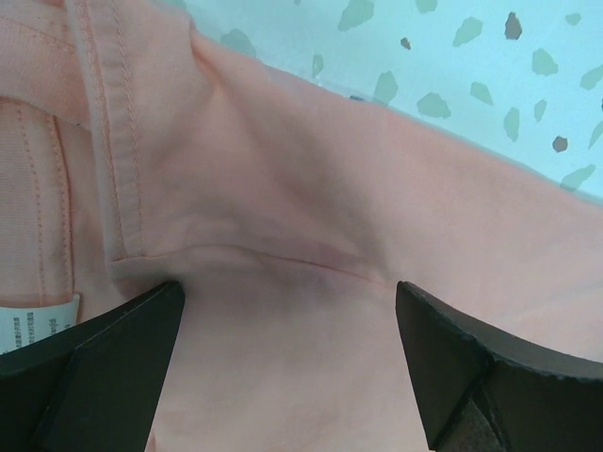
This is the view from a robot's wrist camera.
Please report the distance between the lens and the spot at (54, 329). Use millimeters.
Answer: Approximately 132 millimeters.
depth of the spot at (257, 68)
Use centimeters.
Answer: Approximately 13.1 centimeters.
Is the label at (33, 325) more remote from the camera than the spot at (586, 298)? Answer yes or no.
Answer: No.
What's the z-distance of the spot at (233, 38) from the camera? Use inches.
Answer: Approximately 5.0 inches.
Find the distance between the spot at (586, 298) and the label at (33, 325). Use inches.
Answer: Approximately 11.4 inches.
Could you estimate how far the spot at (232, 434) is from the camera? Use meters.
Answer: Approximately 0.172 meters.
